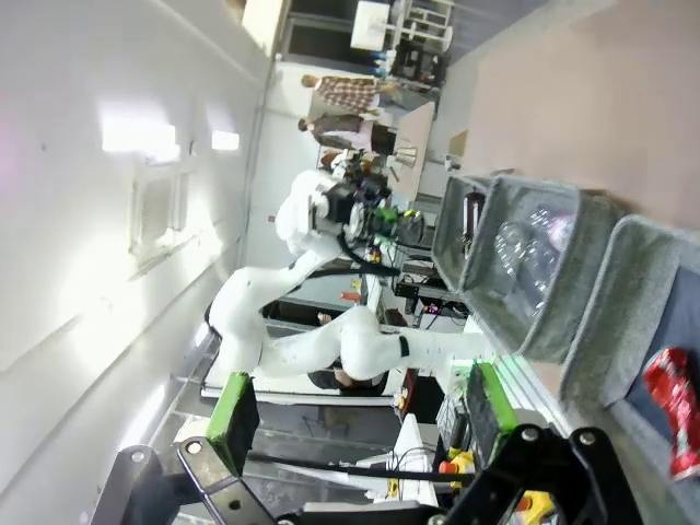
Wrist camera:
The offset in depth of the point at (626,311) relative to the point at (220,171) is -13.4 feet.
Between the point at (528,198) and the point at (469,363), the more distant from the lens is the point at (469,363).
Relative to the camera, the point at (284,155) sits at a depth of 18.5 feet.
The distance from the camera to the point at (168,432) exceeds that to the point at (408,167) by 2.5 feet.
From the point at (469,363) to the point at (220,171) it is 13.6 feet.
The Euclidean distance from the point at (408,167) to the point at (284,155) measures 12.1 feet.
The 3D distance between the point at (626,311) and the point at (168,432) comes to 12.1 feet.
